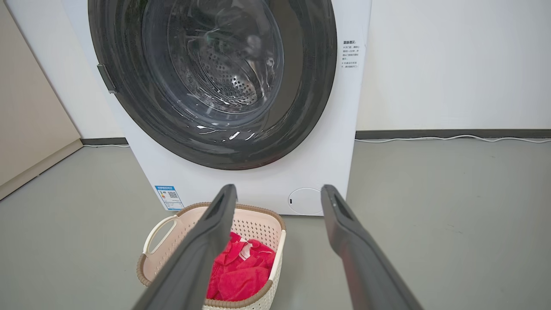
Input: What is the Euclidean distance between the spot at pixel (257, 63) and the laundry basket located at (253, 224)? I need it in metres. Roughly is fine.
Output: 0.39
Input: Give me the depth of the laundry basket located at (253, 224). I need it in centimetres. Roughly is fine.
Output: 57
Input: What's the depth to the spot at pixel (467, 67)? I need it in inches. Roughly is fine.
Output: 31
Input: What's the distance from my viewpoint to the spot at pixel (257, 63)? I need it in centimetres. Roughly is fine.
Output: 45
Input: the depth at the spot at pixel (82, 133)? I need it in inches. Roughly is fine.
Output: 49
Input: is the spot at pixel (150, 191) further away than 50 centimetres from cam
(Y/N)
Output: Y
